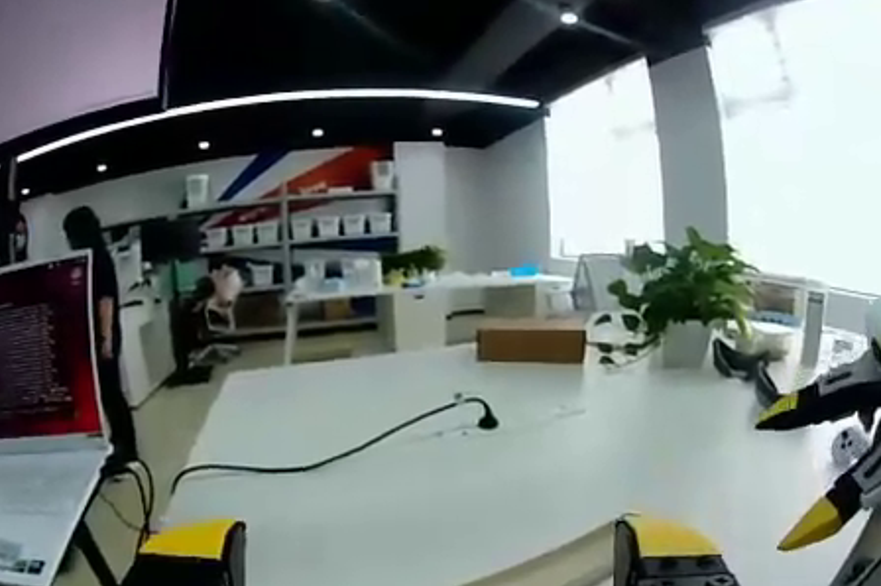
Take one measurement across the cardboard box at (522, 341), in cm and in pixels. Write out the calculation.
True span ≈ 29.3 cm
Edge pixels: (478, 341), (585, 341)
Span in pixels = 585 − 478 = 107 px
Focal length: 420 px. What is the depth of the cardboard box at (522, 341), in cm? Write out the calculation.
Distance from the camera = focal length × true span ÷ span in pixels = 420 × 29.3 ÷ 107 = 115.0 cm
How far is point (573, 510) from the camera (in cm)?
48.0
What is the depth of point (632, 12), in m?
2.36
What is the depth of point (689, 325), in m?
0.99
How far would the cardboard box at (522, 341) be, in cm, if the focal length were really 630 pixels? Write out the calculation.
Distance from the camera = focal length × true span ÷ span in pixels = 630 × 29.3 ÷ 107 = 172.5 cm
